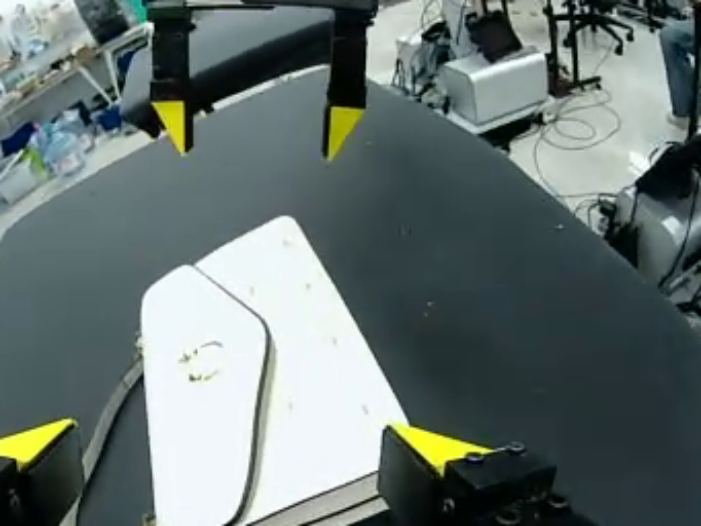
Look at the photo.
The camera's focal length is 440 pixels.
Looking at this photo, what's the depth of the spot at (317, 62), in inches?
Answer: about 42.7 in
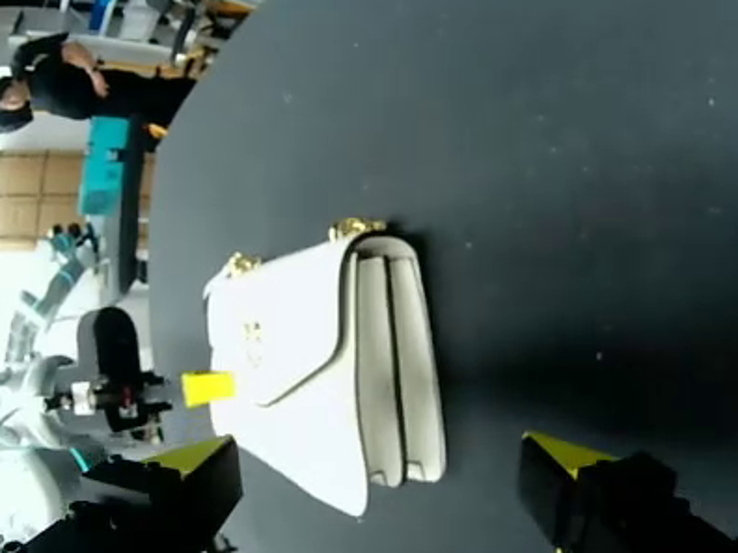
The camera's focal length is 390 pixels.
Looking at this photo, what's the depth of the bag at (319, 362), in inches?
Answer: about 7.2 in
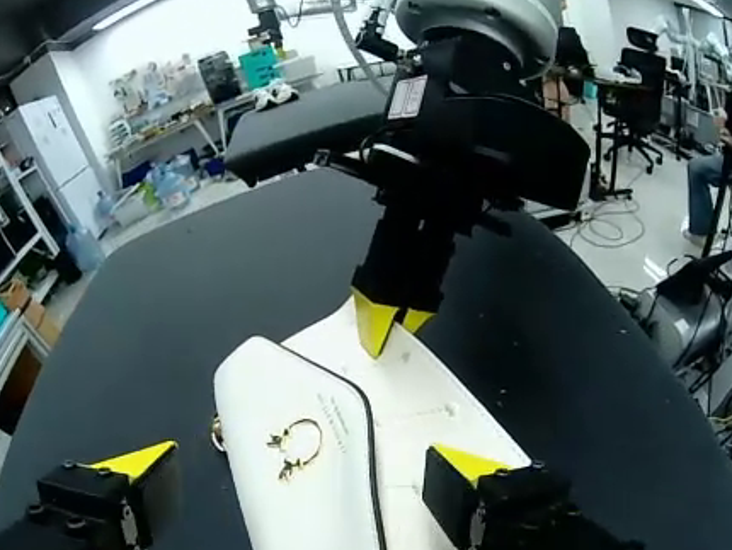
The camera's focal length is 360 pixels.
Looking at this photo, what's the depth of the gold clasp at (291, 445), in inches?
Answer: about 6.4 in
